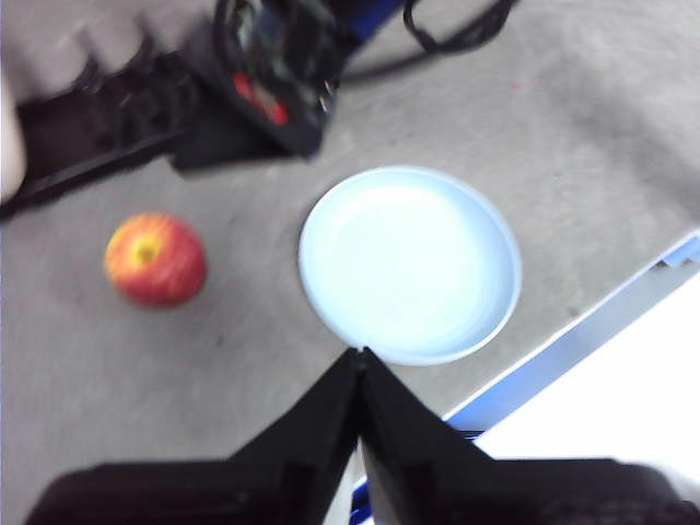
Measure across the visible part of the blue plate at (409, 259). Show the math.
Actual size ~ 19.7 cm
Opposite edges: (306, 222), (513, 307)
Apparent size = sqrt((513 - 306)**2 + (307 - 222)**2) = 224 px
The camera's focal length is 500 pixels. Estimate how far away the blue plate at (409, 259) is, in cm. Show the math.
Distance = focal length * actual size / apparent size = 500 * 19.7 / 224 = 44.0 cm
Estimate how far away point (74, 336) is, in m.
0.401
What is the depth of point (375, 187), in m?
0.485
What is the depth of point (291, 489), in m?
0.060
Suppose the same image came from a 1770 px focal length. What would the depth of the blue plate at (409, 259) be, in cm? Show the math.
Distance = focal length * actual size / apparent size = 1770 * 19.7 / 224 = 155.7 cm
